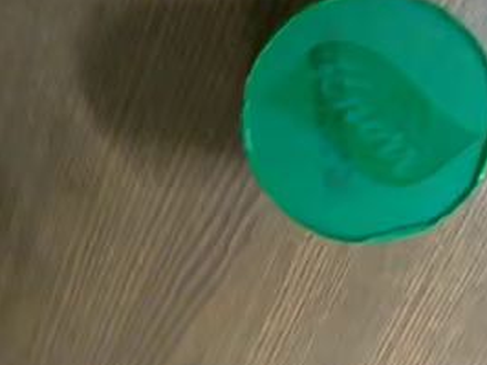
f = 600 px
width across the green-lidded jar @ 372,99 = 64 mm
